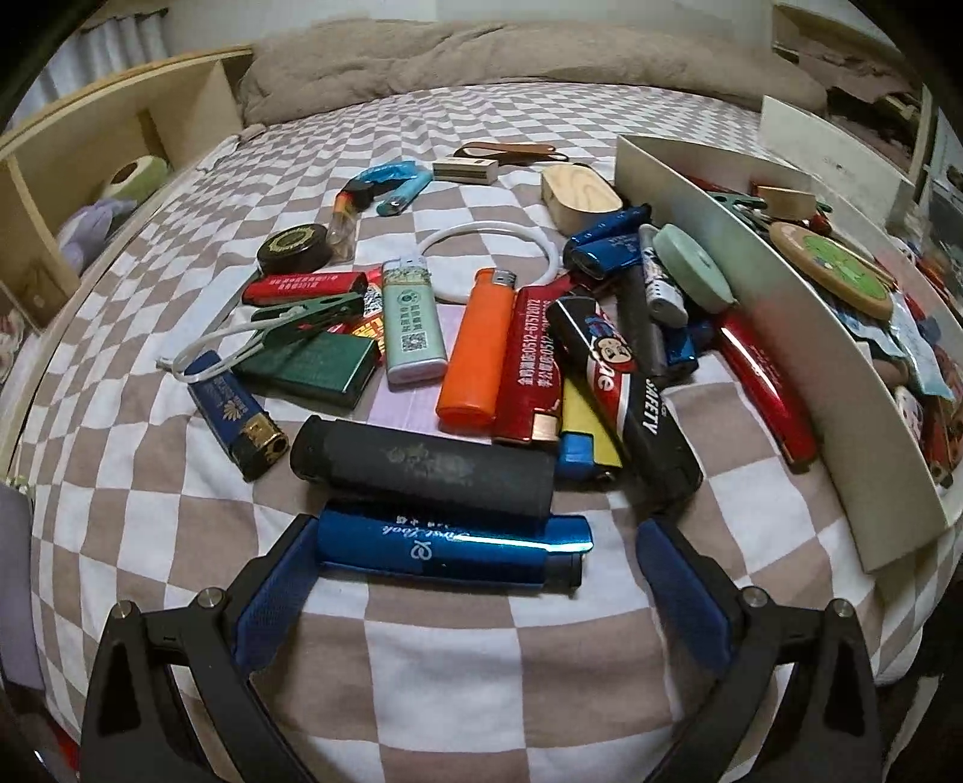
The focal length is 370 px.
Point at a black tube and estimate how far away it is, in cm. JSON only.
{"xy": [422, 467], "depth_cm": 9.4}
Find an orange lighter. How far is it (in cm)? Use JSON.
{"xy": [476, 356], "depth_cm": 12.6}
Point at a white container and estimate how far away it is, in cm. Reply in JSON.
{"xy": [777, 338], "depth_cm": 12.5}
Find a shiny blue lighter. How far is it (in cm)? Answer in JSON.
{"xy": [452, 552], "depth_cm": 9.1}
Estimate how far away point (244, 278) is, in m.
0.184
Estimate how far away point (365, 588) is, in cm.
9.1
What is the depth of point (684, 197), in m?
0.160
